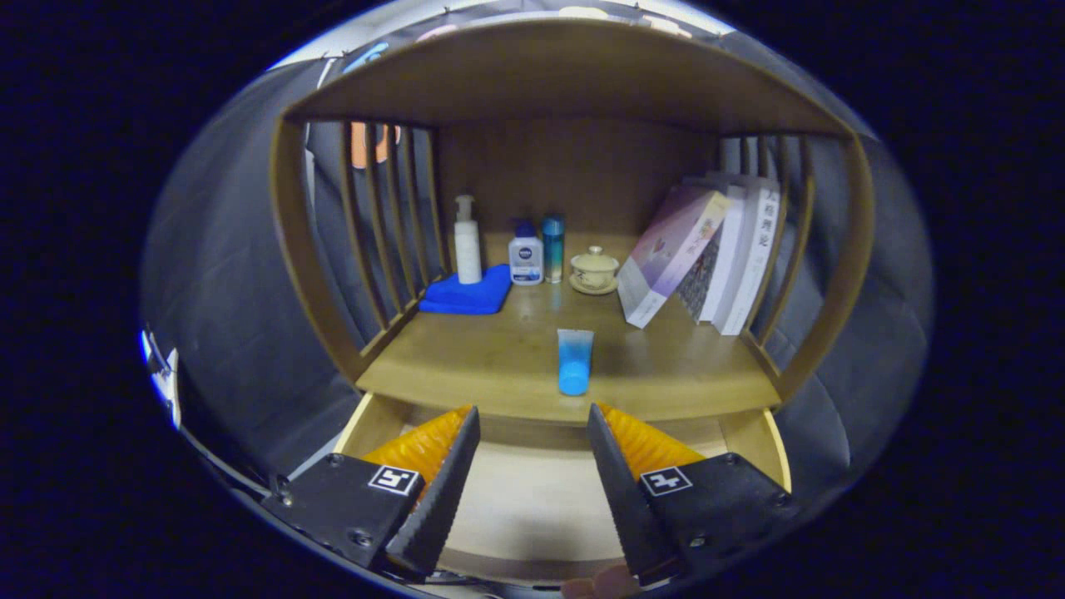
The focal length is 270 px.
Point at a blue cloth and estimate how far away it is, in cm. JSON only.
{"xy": [453, 298], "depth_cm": 42.2}
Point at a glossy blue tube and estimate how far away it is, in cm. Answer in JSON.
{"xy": [575, 339], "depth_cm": 32.3}
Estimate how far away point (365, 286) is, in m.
0.300
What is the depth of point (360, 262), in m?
0.283
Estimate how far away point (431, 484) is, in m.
0.065
